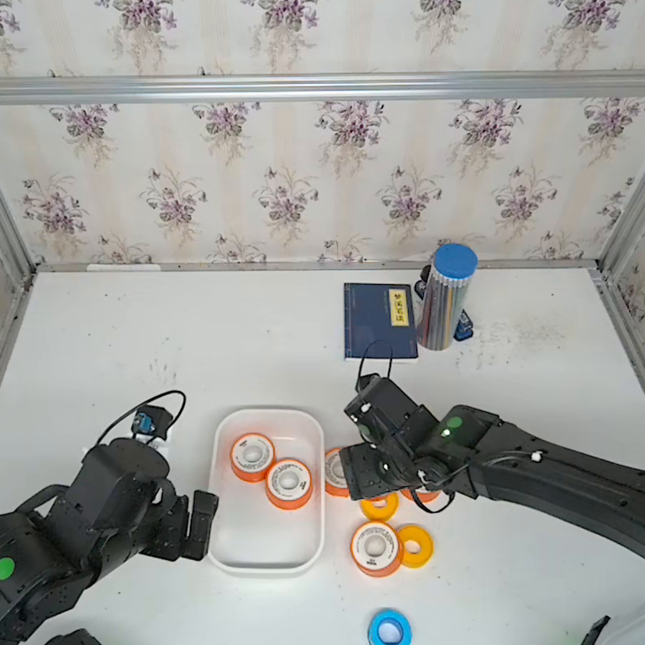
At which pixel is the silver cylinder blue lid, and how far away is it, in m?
(441, 291), 0.987 m
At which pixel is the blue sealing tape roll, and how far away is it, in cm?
(389, 634), 80.3 cm
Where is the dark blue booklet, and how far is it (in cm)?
(378, 318), 114.0 cm
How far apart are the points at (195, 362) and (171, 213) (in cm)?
30.5
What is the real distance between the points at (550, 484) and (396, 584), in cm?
39.8
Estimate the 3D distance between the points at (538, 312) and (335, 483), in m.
0.537
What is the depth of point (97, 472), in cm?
49.8
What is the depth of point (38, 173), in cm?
110.4
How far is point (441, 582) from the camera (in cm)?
84.9
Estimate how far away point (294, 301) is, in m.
1.178
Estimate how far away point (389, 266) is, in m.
1.279
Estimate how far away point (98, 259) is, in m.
1.264
